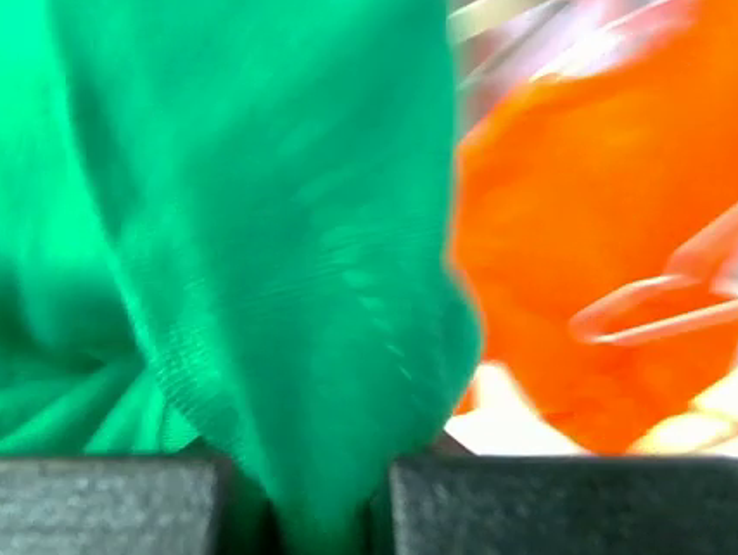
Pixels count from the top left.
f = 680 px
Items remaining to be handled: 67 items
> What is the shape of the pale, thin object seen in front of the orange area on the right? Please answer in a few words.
A narrow, rounded loop
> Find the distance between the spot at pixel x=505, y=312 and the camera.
24.5 inches
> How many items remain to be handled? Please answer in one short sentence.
There are 67 items remaining to be handled.
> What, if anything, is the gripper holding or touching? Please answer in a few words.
A piece of green fabric
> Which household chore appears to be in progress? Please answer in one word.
Laundry
